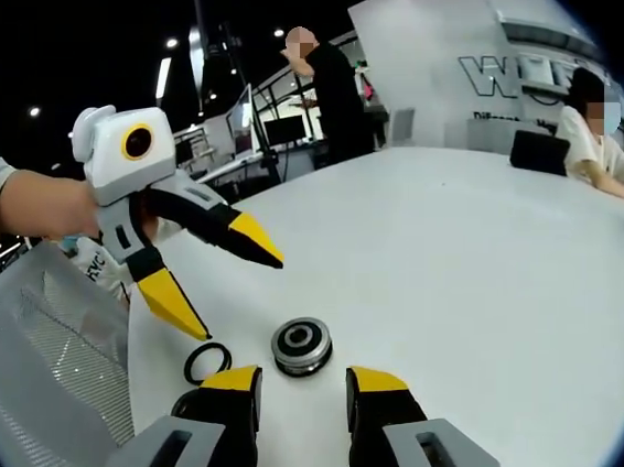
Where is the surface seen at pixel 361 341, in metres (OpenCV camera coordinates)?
(0.037, 0.079, 0.156)

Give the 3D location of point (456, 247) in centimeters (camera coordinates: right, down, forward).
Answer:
(16.9, 1.3, 23.4)

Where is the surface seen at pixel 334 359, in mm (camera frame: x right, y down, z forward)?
(17, 88, 147)

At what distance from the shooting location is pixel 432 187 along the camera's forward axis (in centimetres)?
42.9

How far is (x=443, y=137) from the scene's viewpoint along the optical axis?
1.881 meters

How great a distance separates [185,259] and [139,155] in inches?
11.29

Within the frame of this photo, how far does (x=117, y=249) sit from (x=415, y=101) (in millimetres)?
2498

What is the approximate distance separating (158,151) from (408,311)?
238 mm

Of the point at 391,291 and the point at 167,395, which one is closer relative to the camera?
the point at 167,395

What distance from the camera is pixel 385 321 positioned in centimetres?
16.9

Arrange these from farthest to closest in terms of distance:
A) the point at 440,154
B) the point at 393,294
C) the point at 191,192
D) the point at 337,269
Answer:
the point at 440,154 > the point at 337,269 > the point at 393,294 > the point at 191,192

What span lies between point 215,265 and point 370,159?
2.353 ft

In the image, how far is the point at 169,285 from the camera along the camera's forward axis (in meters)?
0.112

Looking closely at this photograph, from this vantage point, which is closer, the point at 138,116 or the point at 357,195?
the point at 138,116

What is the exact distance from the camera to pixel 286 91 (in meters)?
3.741

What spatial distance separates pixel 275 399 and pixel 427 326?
0.123 metres

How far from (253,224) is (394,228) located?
206mm

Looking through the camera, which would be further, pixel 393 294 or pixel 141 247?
pixel 393 294

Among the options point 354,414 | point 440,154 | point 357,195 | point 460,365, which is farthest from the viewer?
point 440,154

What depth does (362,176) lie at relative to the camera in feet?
2.012

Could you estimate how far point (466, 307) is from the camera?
155 mm

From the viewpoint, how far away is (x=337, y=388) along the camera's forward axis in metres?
0.125

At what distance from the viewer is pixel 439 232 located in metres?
0.270
